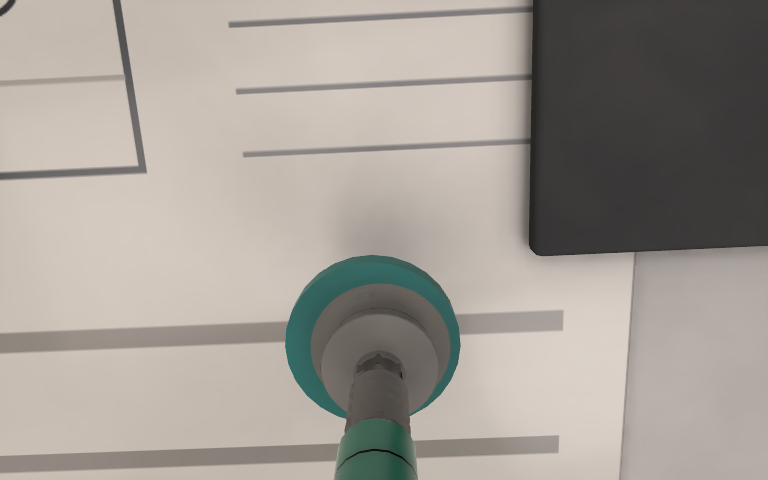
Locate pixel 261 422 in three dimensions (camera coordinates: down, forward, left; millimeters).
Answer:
(90, 277, 60)

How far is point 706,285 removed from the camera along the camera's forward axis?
261 millimetres

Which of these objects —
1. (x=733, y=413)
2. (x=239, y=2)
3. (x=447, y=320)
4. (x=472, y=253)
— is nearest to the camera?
(x=447, y=320)

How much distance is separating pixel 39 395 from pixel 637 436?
29.5cm

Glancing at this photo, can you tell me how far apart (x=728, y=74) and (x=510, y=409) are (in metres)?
0.173

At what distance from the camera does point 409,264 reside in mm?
179

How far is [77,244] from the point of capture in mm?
255

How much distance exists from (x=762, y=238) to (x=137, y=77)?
10.69 inches

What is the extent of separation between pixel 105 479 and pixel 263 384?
99 mm

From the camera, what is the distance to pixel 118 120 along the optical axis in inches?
9.48

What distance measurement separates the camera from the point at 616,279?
257 millimetres

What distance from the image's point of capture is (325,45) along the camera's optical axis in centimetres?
23.2

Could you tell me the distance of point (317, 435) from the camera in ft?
0.915

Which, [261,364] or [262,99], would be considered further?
[261,364]

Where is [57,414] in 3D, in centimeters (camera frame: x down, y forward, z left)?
(8.6, 27.7, 16.0)

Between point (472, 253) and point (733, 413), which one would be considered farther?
point (733, 413)

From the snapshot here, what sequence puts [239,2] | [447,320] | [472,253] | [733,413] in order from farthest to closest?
[733,413], [472,253], [239,2], [447,320]

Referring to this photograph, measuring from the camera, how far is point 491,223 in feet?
0.823

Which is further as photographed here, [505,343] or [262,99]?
[505,343]

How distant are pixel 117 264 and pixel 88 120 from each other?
0.212 feet

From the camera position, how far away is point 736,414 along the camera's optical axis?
277 mm

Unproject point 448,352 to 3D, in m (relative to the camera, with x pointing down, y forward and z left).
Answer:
(0.036, 0.180, -0.021)

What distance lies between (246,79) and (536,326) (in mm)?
170
